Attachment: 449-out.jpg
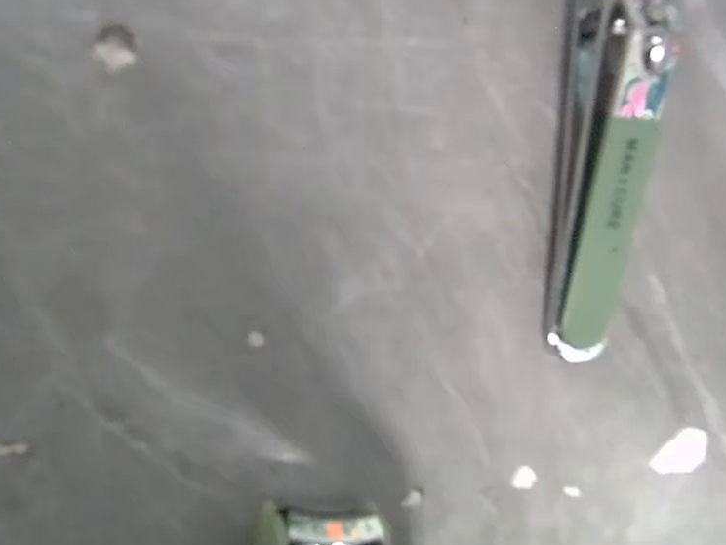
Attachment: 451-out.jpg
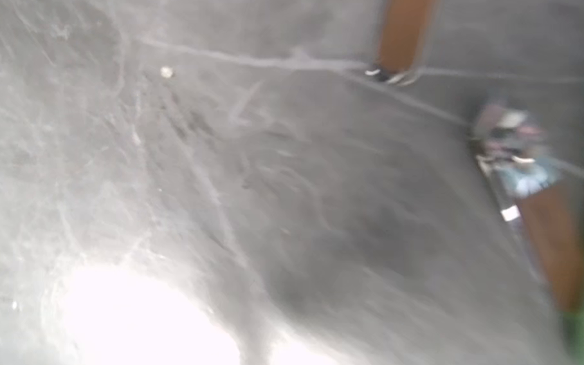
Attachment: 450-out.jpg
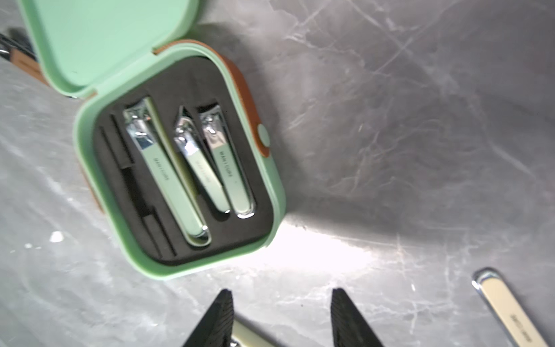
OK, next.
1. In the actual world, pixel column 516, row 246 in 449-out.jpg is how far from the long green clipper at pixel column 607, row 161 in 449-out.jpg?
About 0.019 m
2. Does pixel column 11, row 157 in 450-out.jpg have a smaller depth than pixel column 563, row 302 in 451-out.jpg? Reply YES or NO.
NO
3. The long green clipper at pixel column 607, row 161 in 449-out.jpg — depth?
About 0.106 m
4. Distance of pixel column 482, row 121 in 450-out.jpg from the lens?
About 0.108 m
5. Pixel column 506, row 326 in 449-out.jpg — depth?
About 0.107 m
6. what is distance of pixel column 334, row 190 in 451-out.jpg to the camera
About 0.123 m
